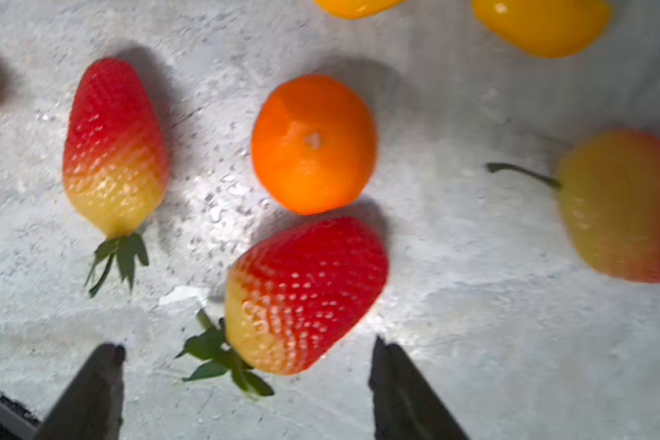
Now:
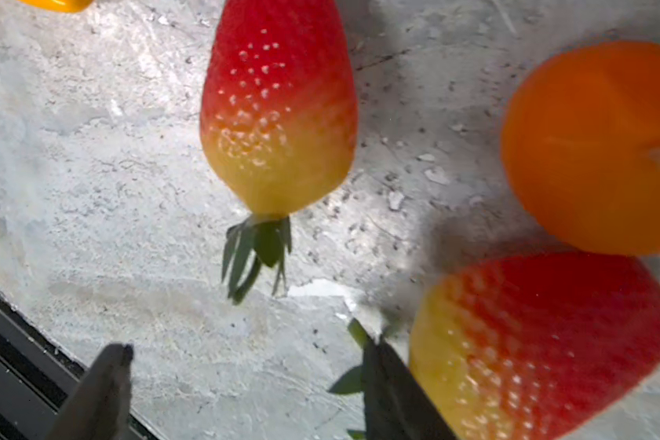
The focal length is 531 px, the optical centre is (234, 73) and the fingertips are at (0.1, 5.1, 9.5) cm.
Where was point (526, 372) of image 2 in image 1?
[279, 303]
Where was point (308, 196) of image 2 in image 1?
[137, 215]
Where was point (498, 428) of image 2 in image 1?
[274, 351]
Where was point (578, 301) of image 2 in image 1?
[312, 250]
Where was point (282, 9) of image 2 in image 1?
[101, 93]
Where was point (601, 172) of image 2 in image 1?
[290, 158]
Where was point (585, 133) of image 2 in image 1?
[275, 136]
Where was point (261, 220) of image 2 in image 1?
[110, 238]
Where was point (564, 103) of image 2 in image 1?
[266, 121]
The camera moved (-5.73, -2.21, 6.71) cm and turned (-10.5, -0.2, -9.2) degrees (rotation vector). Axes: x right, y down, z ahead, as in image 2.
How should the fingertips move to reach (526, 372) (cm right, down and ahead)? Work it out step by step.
Match in image 1: (279, 303)
Lens distortion: small
With the camera's turn undone = (279, 303) rotated by (10.5, 0.2, 9.2) degrees = (250, 199)
Disparity in x = 250 - 526 = -276 px
Pixels from centre = 250 - 234 = 16 px
Depth = (focal length * move right - pixels from centre * move ahead) / disparity = (531 * (-5.73) - 16 * 6.71) / (-276) = (-3042.63 - 107.36) / (-276) = -3149.99 / (-276) = 11.4 cm
Right of the camera ~ 6.3 cm
Down from the camera ~ 6.0 cm
Offset = (right, down, depth) - fingertips = (6.3, 6.0, 11.4) - (0.1, 5.1, 9.5) = (6.2, 0.9, 1.9) cm
Between the fingers? no
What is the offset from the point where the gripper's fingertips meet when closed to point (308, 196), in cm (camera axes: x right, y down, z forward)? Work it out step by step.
Match in image 1: (137, 215)
Lens distortion: small
With the camera's turn undone = (137, 215) rotated by (10.5, 0.2, 9.2) degrees = (128, 98)
Disparity in x = 128 - 308 = -180 px
Pixels from centre = 128 - 234 = -106 px
Depth = (focal length * move right - pixels from centre * move ahead) / disparity = (531 * (-5.73) - (-106) * 6.71) / (-180) = (-3042.63 - (-711.26)) / (-180) = -2331.37 / (-180) = 13.0 cm
Right of the camera ~ 1.8 cm
Down from the camera ~ 2.8 cm
Offset = (right, down, depth) - fingertips = (1.8, 2.8, 13.0) - (0.1, 5.1, 9.5) = (1.7, -2.3, 3.5) cm
Between the fingers? no
